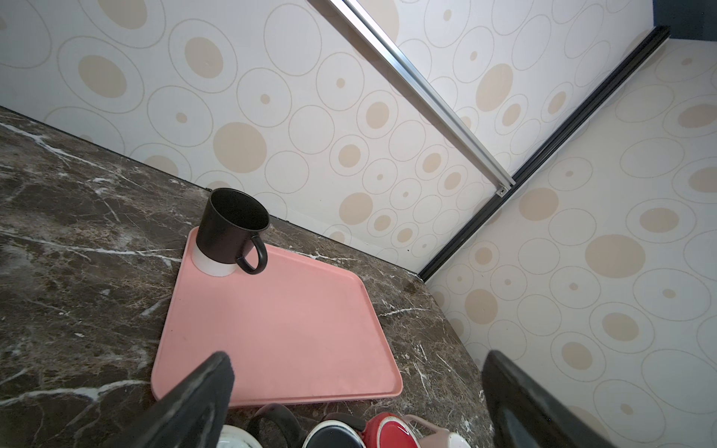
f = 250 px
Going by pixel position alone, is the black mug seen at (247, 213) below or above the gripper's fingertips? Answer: above
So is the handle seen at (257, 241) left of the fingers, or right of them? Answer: left
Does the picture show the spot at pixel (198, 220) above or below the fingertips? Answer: above
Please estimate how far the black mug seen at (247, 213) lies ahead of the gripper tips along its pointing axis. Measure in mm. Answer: 305 millimetres
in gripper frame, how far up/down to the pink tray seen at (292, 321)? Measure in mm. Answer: down: 231 millimetres
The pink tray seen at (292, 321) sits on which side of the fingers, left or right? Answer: left
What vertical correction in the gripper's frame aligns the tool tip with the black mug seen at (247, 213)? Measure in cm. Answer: down: 8.1 centimetres
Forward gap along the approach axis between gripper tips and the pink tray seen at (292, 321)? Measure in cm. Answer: 23.7 centimetres
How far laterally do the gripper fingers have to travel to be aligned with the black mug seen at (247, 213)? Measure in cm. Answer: left: 17.3 centimetres
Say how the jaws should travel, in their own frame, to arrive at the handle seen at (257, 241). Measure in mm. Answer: left: 137 millimetres / down: 93 millimetres / forward: 243 millimetres
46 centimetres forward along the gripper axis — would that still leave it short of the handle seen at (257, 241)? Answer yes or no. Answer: no
